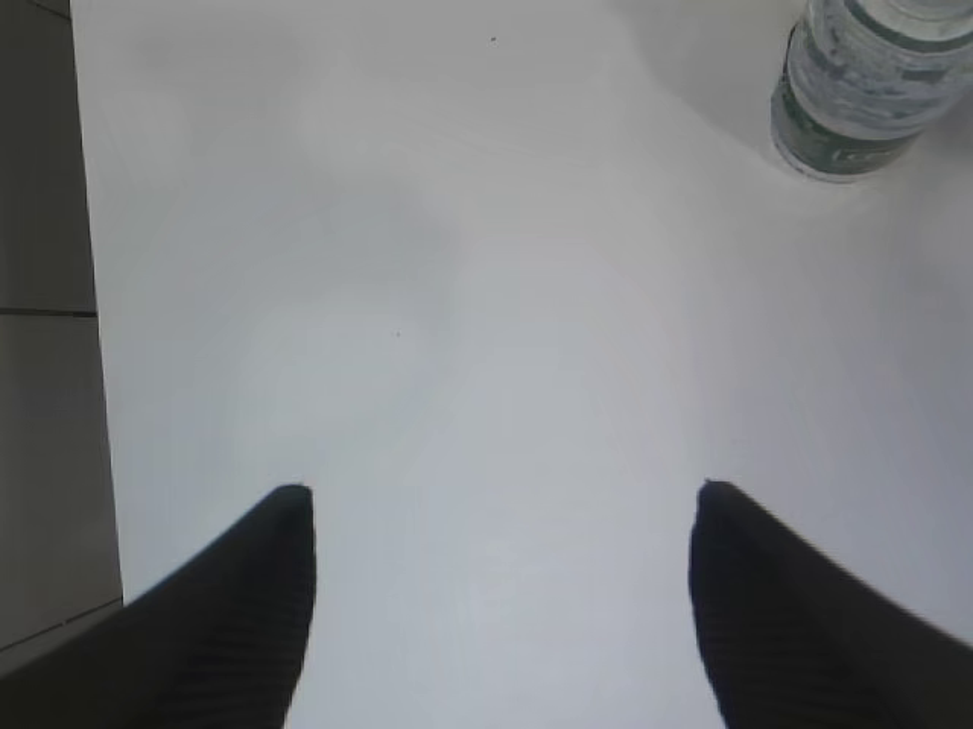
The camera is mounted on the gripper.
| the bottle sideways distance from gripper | right by 11.2 centimeters |
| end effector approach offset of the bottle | 13.7 centimeters |
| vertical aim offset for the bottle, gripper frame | up by 6.8 centimeters |
